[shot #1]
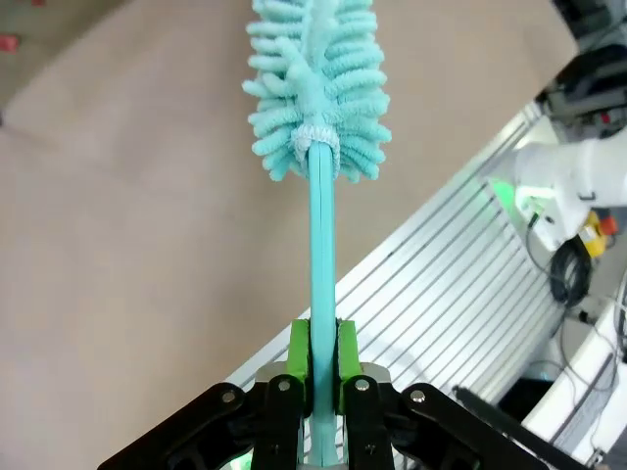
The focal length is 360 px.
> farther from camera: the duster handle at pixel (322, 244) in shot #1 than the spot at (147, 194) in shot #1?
No.
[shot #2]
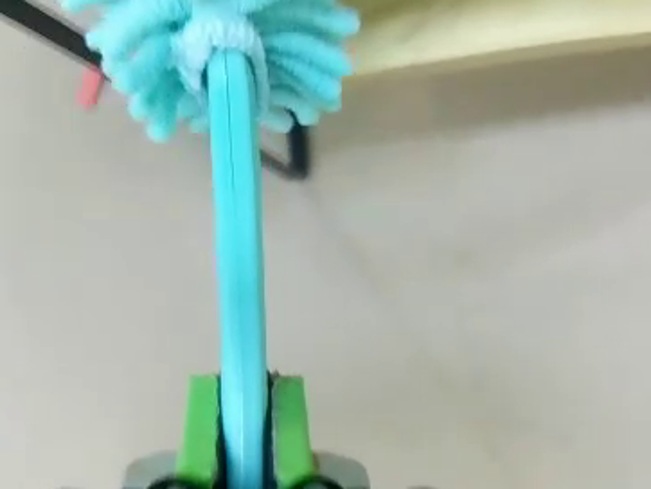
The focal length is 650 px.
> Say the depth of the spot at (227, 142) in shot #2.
Approximately 128 mm.
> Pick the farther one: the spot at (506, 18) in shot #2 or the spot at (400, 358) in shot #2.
The spot at (400, 358) in shot #2.
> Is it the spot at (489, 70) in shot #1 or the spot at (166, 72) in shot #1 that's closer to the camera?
The spot at (166, 72) in shot #1.
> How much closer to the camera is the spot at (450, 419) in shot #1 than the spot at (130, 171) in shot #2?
362 mm.
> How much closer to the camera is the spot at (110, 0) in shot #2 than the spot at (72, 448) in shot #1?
184 mm.
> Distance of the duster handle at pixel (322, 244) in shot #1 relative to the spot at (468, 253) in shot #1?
Approximately 533 mm.
